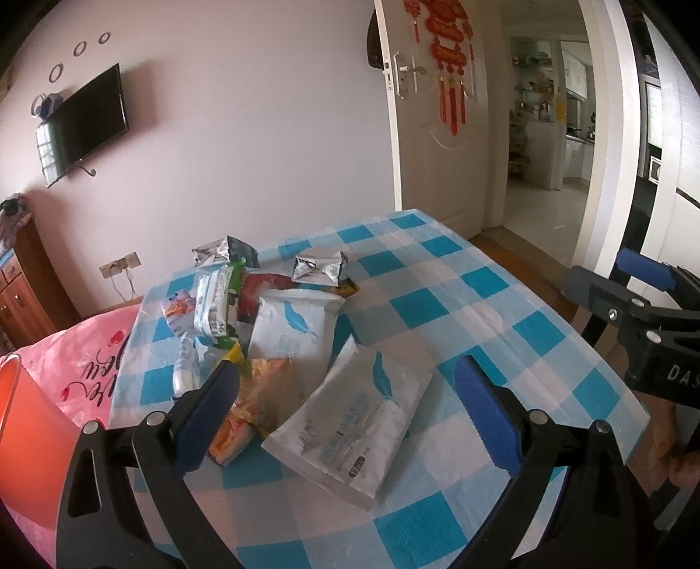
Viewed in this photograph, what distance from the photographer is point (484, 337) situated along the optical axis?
0.270 meters

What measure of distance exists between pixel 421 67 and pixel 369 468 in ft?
4.281

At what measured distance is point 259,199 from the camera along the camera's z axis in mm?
1359

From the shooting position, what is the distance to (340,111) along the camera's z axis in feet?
3.957

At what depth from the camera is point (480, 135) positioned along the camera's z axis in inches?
48.64

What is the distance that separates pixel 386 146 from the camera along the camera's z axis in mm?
1389

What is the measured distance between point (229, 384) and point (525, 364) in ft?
0.909

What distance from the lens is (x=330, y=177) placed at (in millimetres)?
1407

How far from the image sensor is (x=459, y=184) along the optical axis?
1.319 metres

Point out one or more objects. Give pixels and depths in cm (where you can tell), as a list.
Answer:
- bench (481, 315): 29.7 cm
- orange bin (26, 438)
- small white bottle (183, 368): 21.1 cm
- pink bedcover (87, 359)
- green-and-white packet (216, 302): 26.7 cm
- orange snack wrapper (249, 403): 18.9 cm

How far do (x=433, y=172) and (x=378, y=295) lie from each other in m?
1.066

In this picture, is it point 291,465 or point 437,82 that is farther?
point 437,82

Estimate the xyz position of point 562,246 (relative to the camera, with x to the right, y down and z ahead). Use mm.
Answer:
(1640, -302, 1535)

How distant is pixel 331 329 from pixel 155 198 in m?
1.457

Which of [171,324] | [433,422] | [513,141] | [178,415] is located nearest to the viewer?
[178,415]

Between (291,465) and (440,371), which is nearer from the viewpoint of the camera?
(291,465)

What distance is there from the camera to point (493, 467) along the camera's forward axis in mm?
158

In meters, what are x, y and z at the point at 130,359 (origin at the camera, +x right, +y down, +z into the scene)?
(-0.315, 0.106, 0.286)
